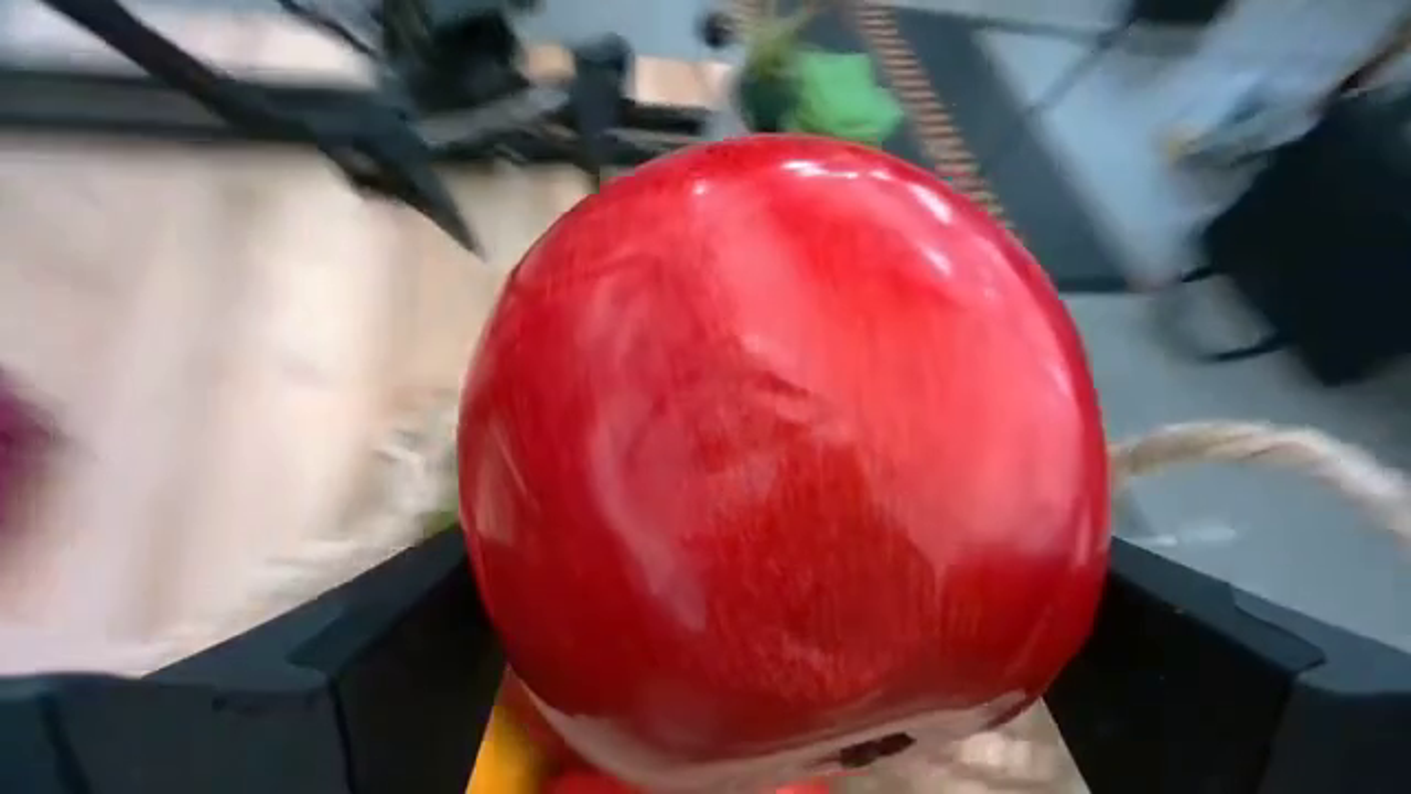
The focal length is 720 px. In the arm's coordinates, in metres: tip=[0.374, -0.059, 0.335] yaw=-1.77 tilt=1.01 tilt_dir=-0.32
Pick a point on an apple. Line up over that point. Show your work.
Apple: at (785, 451)
Where the gripper would land: (769, 525)
Error right in the picture ≈ -0.011 m (measured in the arm's xy plane; from this camera angle, the point appears right of the landing spot)
Error up in the picture ≈ -0.013 m (measured in the arm's xy plane; from this camera angle, the point appears above the landing spot)
Picture right, in the arm's axes = (cos(yaw), sin(yaw)) = (cos(-1.77), sin(-1.77)) = (-0.198, -0.980)
Picture up, in the arm's axes = (-sin(yaw), cos(yaw)) = (0.980, -0.198)
Move = error right × picture right + error up × picture up = -0.011 × (-0.198, -0.980) + (-0.013) × (0.980, -0.198) = (-0.011, 0.013) m
Target = tip + move = (0.374, -0.059) + (-0.011, 0.013) = (0.363, -0.046) m
Distance to move = √((-0.011)² + 0.013²) = 0.017 m
Lined up to begin with (within 0.02 m)? 0.017 < 0.02, so yes
